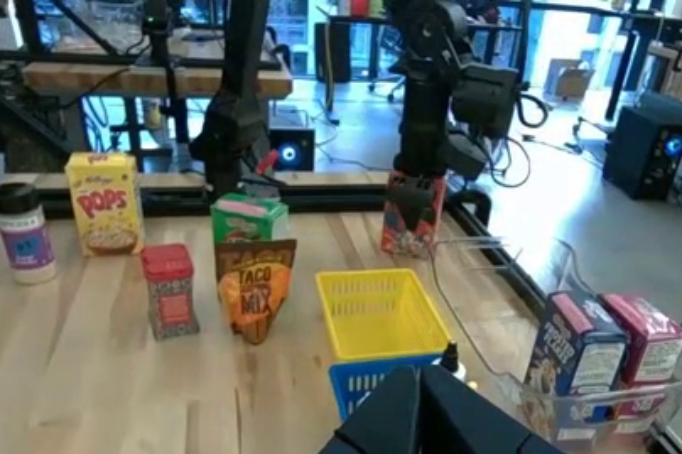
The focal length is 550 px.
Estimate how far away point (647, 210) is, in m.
3.236
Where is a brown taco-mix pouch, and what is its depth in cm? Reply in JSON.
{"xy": [254, 264], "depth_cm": 54.5}
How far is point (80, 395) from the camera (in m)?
0.499
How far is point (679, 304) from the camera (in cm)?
234.4
